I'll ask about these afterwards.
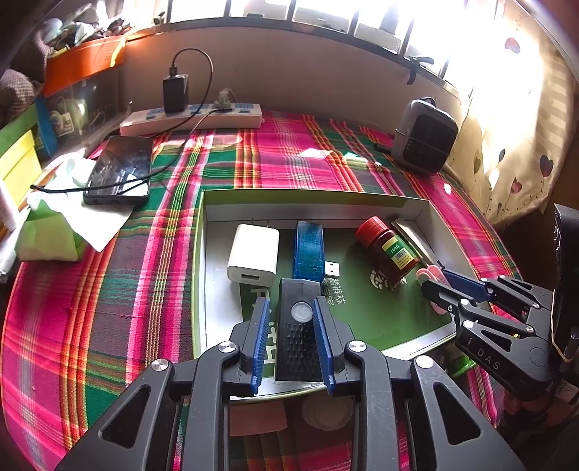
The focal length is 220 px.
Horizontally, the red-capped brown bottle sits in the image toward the right.
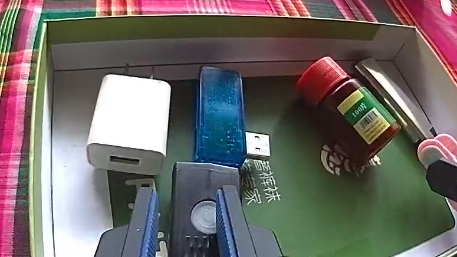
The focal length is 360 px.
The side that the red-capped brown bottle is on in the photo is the right.
